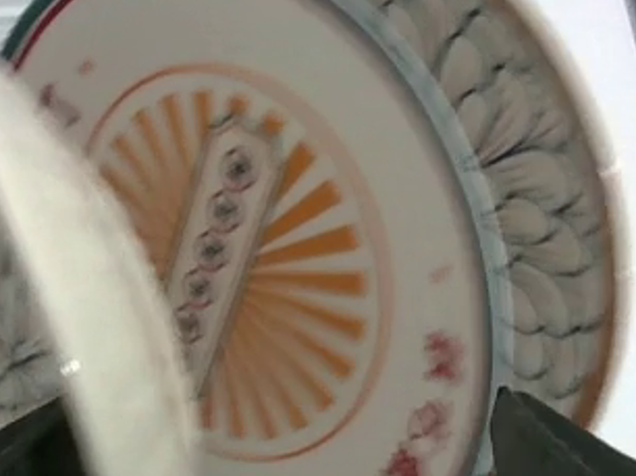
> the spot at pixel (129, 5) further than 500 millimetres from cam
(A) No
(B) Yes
(A)
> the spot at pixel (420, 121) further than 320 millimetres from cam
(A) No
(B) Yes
(A)
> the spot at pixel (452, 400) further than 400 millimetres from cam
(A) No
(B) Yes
(A)
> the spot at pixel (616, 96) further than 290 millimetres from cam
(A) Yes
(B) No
(A)
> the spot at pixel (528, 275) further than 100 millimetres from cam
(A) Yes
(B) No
(A)
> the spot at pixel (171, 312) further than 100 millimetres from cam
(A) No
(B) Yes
(B)
